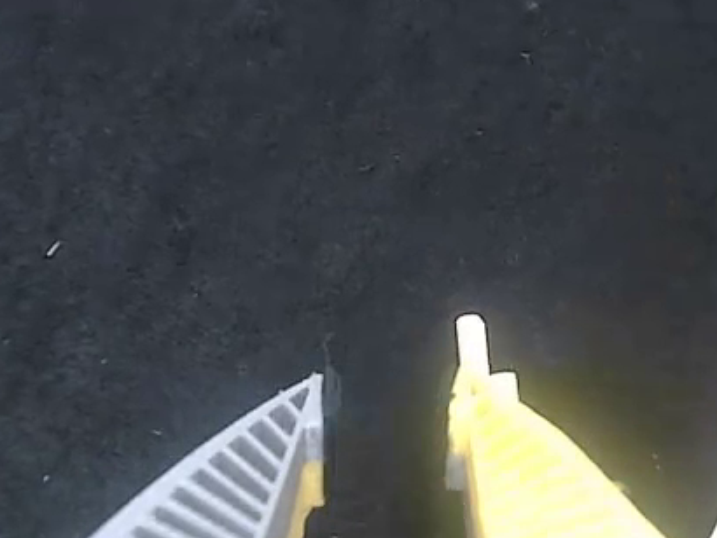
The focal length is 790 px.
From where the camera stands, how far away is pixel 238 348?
6.25 inches

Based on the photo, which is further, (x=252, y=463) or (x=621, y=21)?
(x=621, y=21)

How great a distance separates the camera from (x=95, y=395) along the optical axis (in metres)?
0.157

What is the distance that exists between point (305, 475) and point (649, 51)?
0.112m

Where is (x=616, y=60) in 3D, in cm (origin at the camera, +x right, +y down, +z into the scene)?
(5.4, -4.4, 16.4)

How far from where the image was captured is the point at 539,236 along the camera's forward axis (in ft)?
0.534

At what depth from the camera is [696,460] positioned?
16.5cm

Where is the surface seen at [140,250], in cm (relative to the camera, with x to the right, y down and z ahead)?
(-4.2, -0.4, 15.8)

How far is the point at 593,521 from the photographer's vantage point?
0.095 meters

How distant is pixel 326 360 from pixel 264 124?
0.048m

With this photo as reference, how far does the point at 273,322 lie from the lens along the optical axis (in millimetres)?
159

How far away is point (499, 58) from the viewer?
0.162m

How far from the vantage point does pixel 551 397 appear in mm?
163

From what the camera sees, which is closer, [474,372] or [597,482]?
[597,482]

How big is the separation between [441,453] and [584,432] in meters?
0.031

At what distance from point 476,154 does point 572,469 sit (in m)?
0.076

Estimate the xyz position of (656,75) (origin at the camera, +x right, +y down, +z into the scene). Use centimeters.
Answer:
(6.3, -4.1, 16.4)

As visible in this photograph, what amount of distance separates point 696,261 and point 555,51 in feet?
0.175

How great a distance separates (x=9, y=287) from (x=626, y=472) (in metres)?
0.129

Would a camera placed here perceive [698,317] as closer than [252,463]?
No

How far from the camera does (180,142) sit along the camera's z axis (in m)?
0.159
